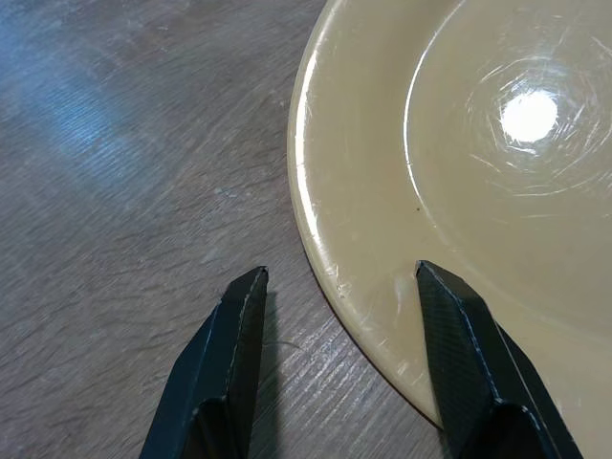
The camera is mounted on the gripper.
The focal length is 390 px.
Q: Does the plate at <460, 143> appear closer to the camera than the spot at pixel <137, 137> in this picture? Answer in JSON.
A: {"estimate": true}
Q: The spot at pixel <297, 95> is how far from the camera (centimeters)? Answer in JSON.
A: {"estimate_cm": 12.1}
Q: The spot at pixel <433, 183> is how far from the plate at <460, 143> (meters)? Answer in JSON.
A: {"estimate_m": 0.015}
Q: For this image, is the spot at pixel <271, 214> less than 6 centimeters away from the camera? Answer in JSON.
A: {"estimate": false}
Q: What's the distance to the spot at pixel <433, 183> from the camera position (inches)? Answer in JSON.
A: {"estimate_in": 4.7}
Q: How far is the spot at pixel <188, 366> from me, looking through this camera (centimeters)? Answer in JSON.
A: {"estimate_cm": 7.3}
